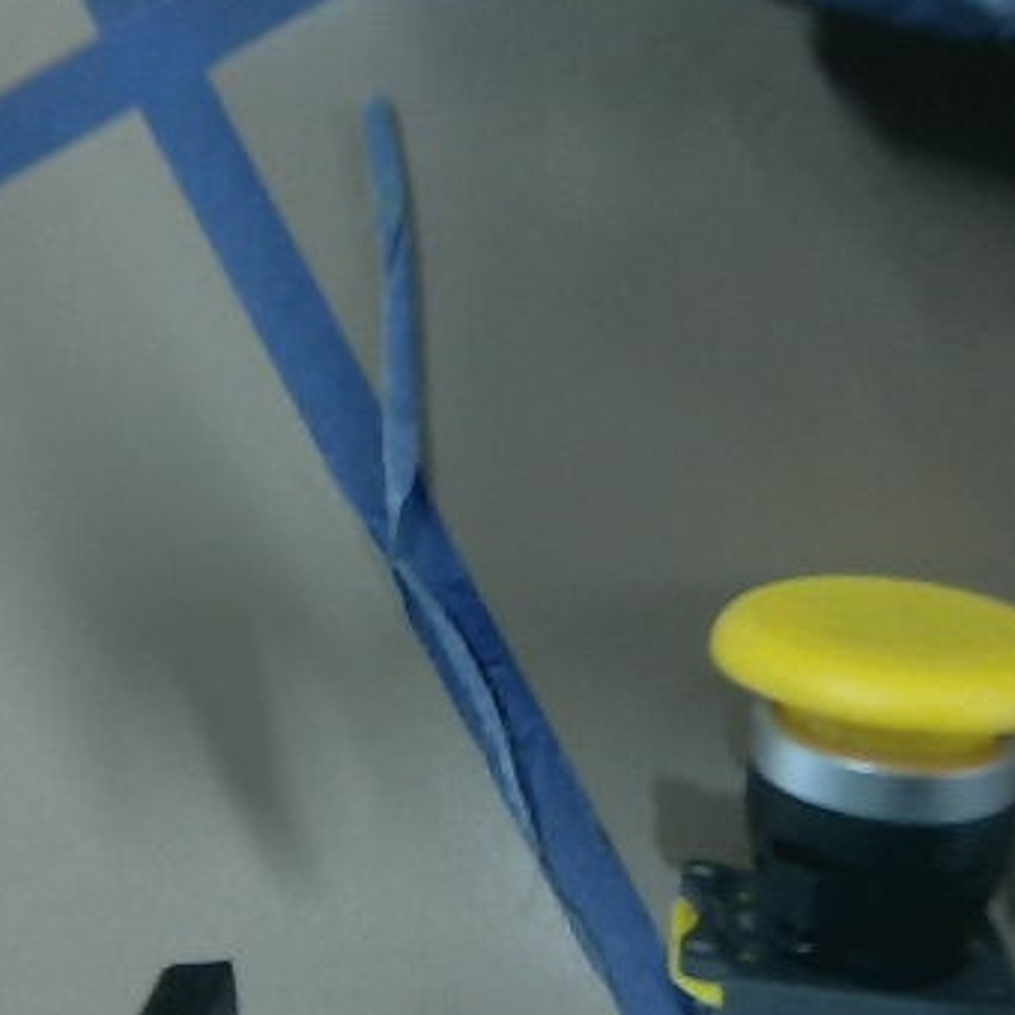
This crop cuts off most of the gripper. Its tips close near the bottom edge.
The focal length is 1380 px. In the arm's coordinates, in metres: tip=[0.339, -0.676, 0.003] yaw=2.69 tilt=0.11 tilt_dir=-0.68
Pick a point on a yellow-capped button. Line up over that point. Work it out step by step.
Yellow-capped button: pixel (876, 664)
Going straight down, the gripper lands at: (655, 916)
Offset right in the picture ≈ 0.024 m
Offset up in the picture ≈ 0.040 m
Picture right, in the arm's axes = (cos(yaw), sin(yaw)) = (cos(2.69), sin(2.69)) = (-0.900, 0.436)
Picture up, in the arm's axes = (-sin(yaw), cos(yaw)) = (-0.436, -0.900)
Move = offset right * picture right + offset up * picture up = 0.024 * (-0.900, 0.436) + 0.040 * (-0.436, -0.900) = (-0.039, -0.026) m
New position = tip + move = (0.339, -0.676) + (-0.039, -0.026) = (0.300, -0.702) m
Distance to move = sqrt((-0.039)^2 + (-0.026)^2) = 0.047 m
Already lined up (within 0.02 m)? 0.047 >= 0.02, so no
